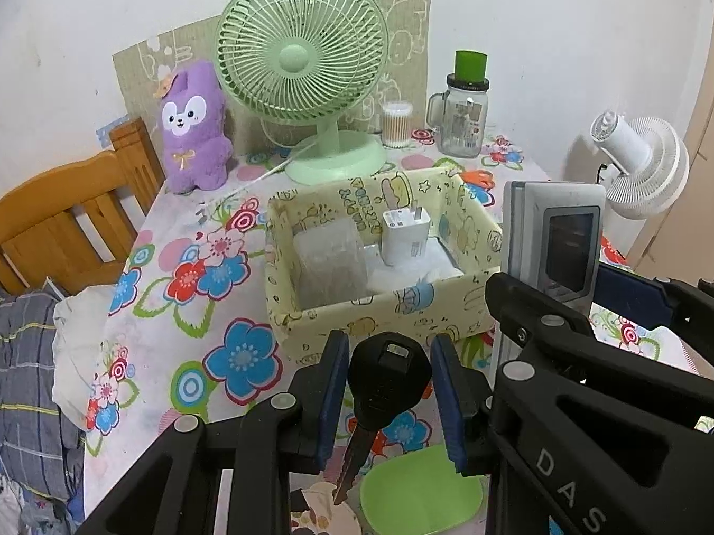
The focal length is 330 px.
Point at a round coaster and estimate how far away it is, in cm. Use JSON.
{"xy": [325, 528], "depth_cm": 17.6}
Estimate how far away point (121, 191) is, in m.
0.527
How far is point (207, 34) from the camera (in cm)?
39.8
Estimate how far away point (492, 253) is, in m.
0.276
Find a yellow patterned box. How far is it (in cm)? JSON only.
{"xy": [382, 315], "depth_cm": 22.1}
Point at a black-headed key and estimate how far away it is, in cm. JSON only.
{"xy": [387, 381], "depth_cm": 11.0}
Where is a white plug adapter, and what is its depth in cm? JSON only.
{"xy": [407, 233], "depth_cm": 33.1}
